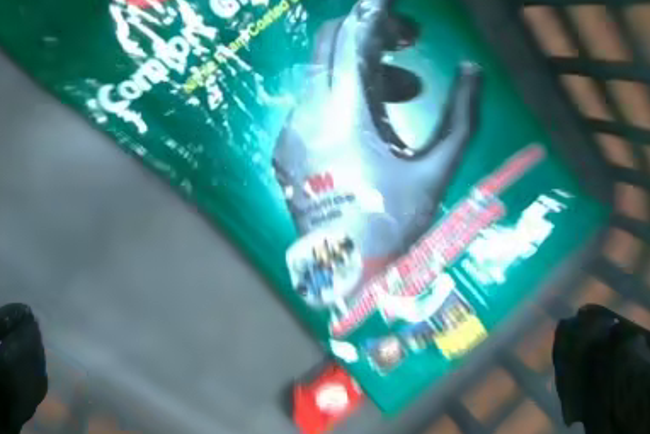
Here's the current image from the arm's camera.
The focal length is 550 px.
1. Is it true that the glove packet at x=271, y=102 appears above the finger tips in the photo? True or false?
true
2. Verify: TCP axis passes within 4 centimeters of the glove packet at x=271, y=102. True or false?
true
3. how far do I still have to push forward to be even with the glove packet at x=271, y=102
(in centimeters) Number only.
13
